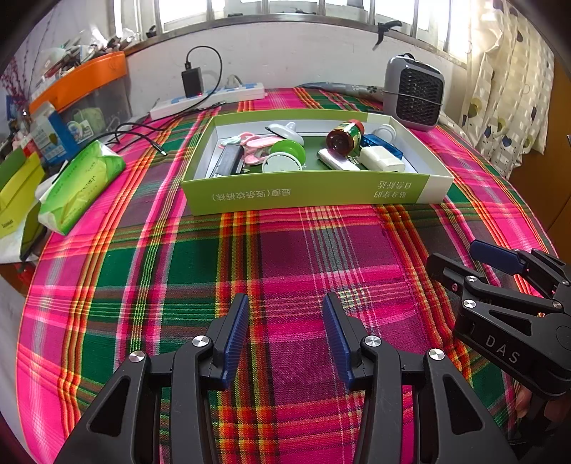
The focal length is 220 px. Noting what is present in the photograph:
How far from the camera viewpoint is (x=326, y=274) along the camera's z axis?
13.9 centimetres

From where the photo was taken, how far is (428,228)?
0.164 metres

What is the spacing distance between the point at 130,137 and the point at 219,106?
0.193 meters

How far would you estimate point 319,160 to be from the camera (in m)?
0.218

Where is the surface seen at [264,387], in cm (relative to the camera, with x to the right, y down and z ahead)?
(-1.1, 7.6, 9.7)

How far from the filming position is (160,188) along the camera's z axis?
7.86 inches

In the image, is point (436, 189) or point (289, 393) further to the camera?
point (436, 189)

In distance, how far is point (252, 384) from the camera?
0.098 metres

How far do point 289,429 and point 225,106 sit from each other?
47.6 centimetres

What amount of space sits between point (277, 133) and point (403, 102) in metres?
0.243

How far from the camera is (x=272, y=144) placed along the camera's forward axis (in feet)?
0.648

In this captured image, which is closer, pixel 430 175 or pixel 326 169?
pixel 430 175

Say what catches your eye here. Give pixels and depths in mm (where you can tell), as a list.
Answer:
- green tissue pack (80, 184)
- red cap (358, 125): 222 mm
- white charger block (380, 161): 187 mm
- black charger (192, 82): 341 mm

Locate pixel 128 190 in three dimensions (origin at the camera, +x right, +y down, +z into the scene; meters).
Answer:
(-0.182, -0.061, 0.204)

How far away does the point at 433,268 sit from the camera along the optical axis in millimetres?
129

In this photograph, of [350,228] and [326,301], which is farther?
[350,228]

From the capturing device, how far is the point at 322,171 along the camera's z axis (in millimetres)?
147

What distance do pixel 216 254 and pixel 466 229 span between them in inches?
9.05
